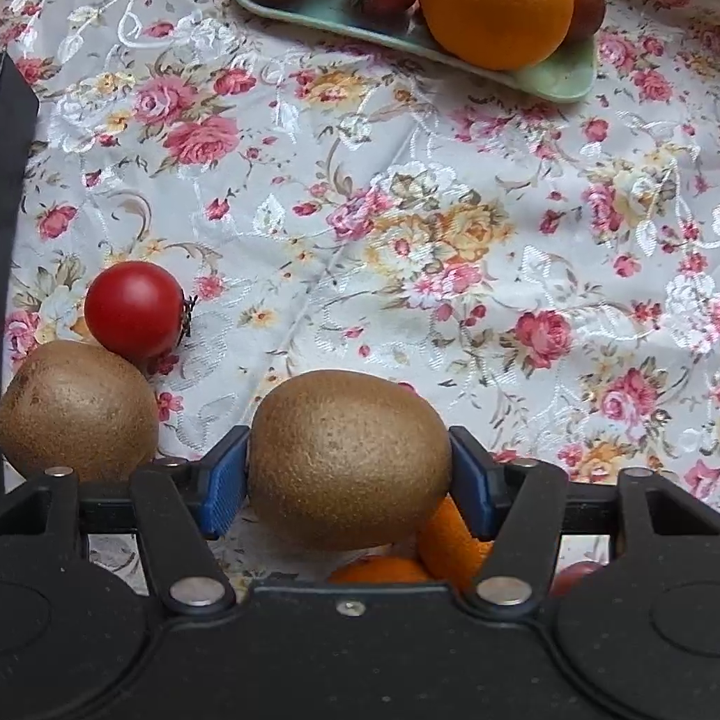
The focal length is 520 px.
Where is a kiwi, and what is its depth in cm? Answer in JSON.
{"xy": [349, 458], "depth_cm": 11.8}
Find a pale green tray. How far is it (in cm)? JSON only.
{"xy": [566, 77], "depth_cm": 22.4}
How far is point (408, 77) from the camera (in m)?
0.21
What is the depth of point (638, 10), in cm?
24.8
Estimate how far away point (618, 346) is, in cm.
19.7
